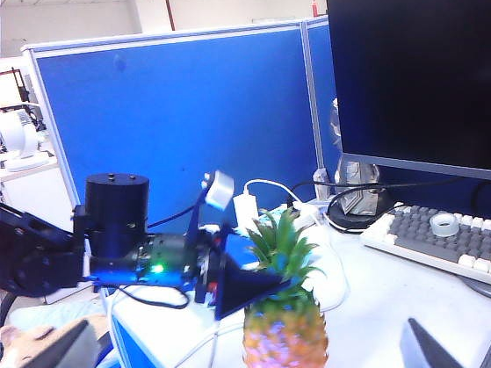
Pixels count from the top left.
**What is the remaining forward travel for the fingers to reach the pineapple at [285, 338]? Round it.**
Approximately 0.22 meters.

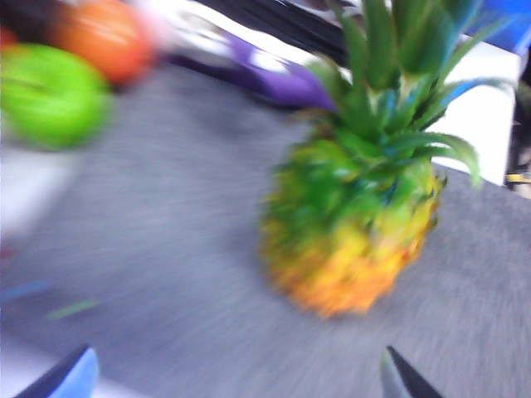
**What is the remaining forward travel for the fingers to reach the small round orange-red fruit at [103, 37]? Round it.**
Approximately 0.29 meters.

